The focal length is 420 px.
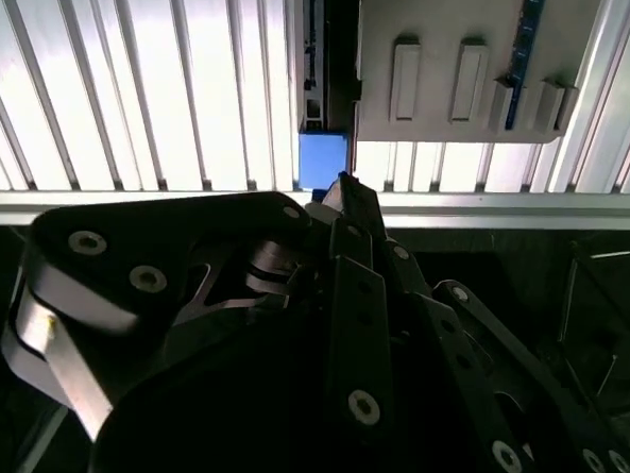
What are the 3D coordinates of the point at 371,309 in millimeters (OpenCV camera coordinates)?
(12, 15, 88)

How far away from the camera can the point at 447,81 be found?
0.304m

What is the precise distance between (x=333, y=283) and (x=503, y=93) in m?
0.264

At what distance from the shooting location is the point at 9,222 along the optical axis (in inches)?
15.70

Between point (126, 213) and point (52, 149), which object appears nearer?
point (126, 213)

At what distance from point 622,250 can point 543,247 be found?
0.224m

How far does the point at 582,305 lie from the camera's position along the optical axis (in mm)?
1269

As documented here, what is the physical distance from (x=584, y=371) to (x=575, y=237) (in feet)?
1.667

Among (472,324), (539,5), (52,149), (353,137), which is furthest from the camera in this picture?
(52,149)

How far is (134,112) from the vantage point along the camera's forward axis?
0.336 meters

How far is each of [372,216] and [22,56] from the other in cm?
32.4

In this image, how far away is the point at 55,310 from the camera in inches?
2.91

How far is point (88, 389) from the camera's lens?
0.227ft

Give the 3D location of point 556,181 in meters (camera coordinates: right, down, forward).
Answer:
(0.207, -0.047, 0.355)

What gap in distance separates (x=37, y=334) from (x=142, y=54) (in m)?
0.289

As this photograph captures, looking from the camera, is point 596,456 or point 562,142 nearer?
point 596,456

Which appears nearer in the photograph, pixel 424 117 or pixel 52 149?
pixel 424 117

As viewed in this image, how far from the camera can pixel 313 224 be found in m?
0.120

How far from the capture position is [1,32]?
30.5 cm

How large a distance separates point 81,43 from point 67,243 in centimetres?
30.4

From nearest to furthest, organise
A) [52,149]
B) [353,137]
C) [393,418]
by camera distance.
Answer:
[393,418]
[353,137]
[52,149]

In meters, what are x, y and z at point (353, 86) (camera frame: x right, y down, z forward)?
(0.016, -0.061, 0.171)

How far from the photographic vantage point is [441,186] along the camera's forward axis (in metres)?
0.362
